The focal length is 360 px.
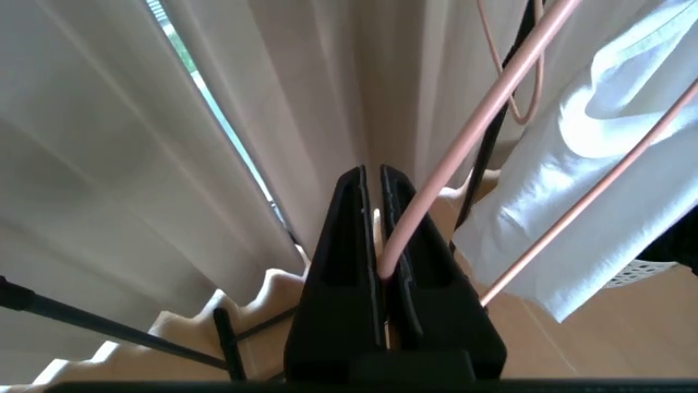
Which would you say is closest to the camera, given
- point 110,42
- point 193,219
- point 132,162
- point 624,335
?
point 110,42

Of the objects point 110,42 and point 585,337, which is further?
point 585,337

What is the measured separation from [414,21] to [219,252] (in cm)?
70.2

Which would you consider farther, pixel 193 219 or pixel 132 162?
pixel 193 219

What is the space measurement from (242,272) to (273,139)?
52.6 cm

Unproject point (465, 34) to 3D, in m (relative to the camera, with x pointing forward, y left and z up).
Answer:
(0.680, -0.231, 0.312)

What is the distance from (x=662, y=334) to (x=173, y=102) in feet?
4.442

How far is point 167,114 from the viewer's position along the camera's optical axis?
55.9 centimetres

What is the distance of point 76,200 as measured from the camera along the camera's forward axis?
0.589 meters

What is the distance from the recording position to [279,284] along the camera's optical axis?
46.82 inches

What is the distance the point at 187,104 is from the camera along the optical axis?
549 mm

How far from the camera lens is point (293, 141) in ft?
2.390

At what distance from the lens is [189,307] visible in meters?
1.074

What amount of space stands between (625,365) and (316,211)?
947 mm

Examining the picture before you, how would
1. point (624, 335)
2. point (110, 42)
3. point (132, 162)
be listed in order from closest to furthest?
point (110, 42), point (132, 162), point (624, 335)

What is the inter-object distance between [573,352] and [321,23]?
108.6 centimetres

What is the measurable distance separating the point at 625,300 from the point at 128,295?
1378mm

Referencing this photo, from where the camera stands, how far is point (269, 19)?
51.3 centimetres

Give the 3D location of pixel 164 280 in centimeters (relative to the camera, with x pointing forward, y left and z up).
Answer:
(88.1, 45.0, -20.8)

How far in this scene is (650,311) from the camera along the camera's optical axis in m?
1.028

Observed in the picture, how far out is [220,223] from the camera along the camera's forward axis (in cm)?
84.9

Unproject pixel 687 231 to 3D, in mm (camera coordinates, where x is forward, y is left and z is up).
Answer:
(778, -758, -79)

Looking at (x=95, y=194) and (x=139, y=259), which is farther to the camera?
(x=139, y=259)
